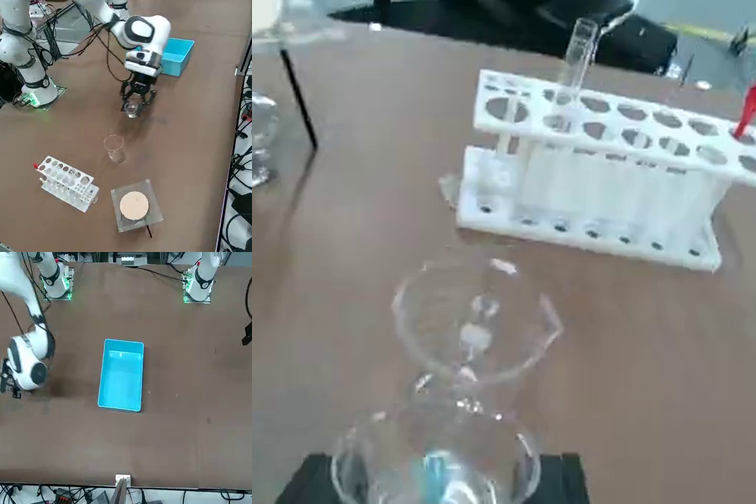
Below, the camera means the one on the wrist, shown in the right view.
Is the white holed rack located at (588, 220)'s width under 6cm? No.
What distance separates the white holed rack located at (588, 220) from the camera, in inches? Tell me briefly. The estimated depth of the white holed rack located at (588, 220) from the camera is 18.5in.
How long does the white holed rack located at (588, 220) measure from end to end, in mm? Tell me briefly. At full length, the white holed rack located at (588, 220) measures close to 213mm.
